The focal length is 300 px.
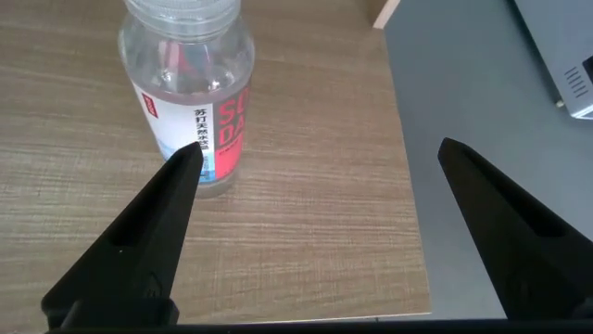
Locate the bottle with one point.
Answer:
(190, 102)

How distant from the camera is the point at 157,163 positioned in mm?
269

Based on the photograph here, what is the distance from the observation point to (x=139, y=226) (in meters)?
0.082

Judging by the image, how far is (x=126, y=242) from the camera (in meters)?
0.078

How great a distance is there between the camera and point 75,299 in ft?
0.205

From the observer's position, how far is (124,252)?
0.072 m
